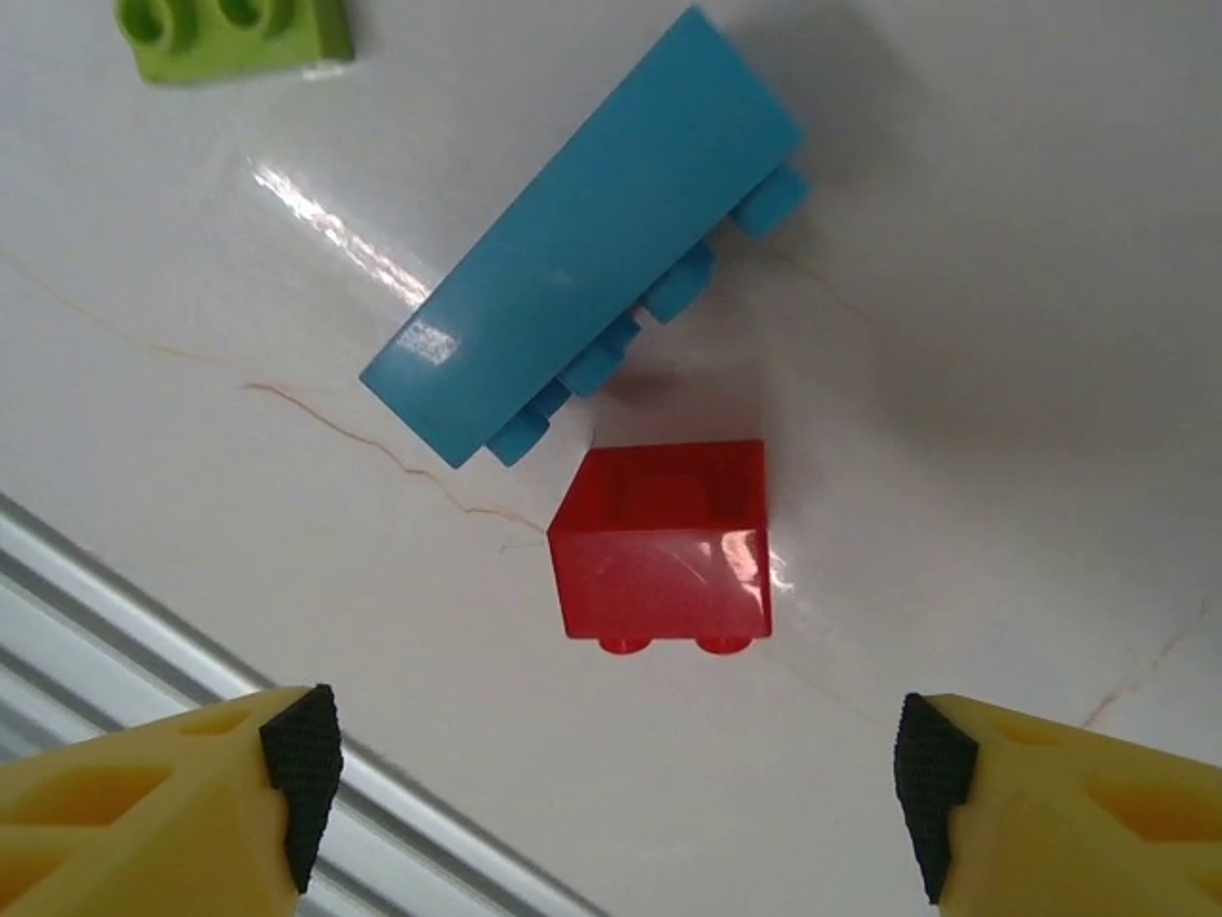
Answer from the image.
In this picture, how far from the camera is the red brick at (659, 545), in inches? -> 4.2 in
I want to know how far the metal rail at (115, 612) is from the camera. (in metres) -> 0.176 m
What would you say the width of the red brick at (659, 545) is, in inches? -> 1.2 in
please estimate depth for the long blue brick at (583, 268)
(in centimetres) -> 9.4 cm
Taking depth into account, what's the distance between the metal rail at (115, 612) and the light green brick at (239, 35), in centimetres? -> 13.5 cm
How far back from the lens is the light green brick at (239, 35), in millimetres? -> 106 mm
